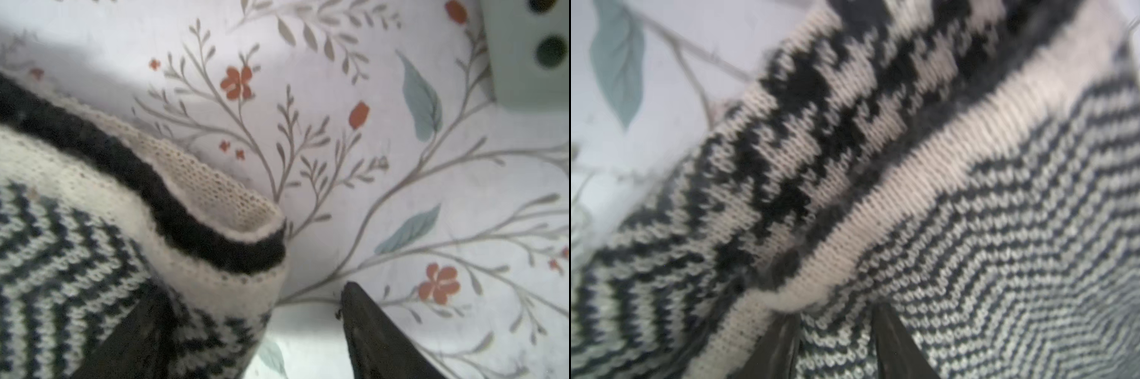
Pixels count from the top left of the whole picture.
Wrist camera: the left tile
Q1. am I lined up on the basket seen at (509, 30) to within 2 inches
A. Yes
B. No
A1. B

